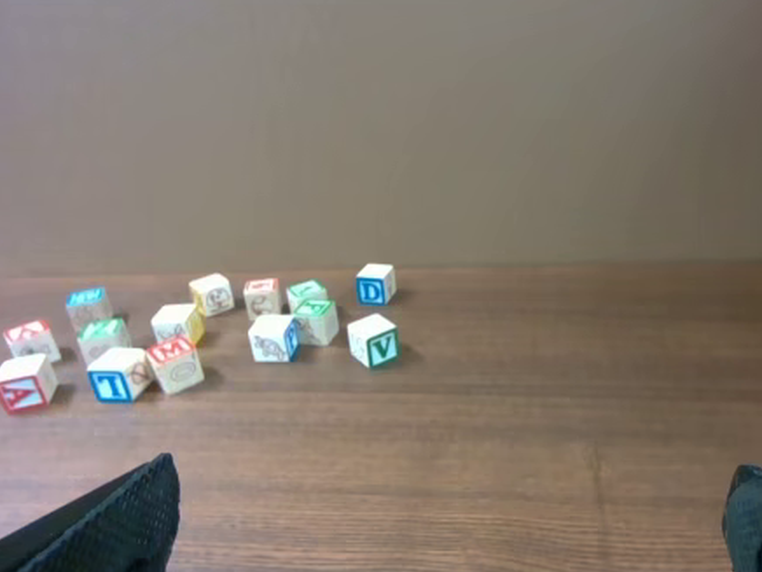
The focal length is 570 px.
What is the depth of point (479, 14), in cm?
52.1
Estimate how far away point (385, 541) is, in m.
0.308
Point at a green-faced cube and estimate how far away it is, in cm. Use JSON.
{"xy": [374, 336], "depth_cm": 45.2}
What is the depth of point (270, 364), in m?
0.469
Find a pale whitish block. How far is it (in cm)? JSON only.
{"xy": [25, 380], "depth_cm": 41.8}
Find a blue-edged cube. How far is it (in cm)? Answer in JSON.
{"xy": [121, 375], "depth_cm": 42.4}
